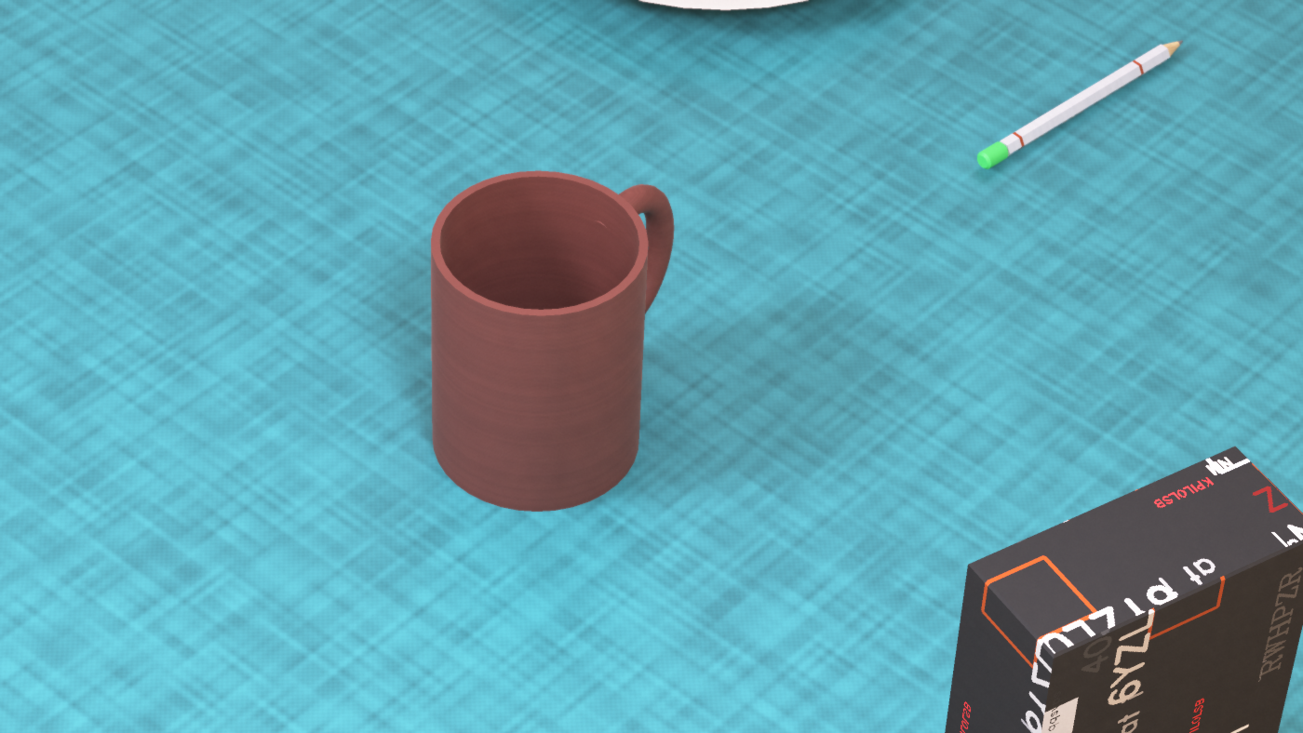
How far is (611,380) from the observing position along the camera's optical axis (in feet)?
4.152

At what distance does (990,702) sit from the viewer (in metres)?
1.060

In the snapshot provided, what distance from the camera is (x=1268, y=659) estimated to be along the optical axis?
3.556 feet

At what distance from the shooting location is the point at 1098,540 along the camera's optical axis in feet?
3.444

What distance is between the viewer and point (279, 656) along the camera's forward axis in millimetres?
1242

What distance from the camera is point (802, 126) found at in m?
1.451

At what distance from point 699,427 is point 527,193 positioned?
10.9 cm

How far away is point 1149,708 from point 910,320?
333 mm

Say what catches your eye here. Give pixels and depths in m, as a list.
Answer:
- mug (548, 370): 1.249 m

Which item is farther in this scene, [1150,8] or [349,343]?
[1150,8]

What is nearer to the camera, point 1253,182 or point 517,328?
point 517,328

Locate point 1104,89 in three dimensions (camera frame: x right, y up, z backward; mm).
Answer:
(178, 109, -1464)

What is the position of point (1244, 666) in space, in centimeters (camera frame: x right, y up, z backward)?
(17.2, -8.7, -107.9)

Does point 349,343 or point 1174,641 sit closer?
point 1174,641

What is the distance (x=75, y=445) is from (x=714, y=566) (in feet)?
0.754

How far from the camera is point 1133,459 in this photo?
132.4 centimetres

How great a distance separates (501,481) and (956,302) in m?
0.200

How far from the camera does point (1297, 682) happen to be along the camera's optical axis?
1250 mm
